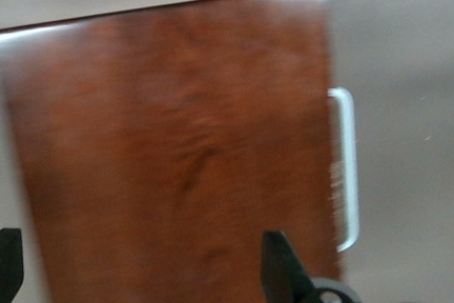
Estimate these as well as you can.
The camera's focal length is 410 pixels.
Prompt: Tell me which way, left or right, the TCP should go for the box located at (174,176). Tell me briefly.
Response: The answer is right.

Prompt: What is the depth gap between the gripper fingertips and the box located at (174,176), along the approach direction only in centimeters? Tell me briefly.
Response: About 16.0 cm, forward only.

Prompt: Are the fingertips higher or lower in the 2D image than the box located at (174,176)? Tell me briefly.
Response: In the 2D image, the fingertips appear lower than the box located at (174,176).

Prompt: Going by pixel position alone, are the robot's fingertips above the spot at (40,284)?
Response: Yes.

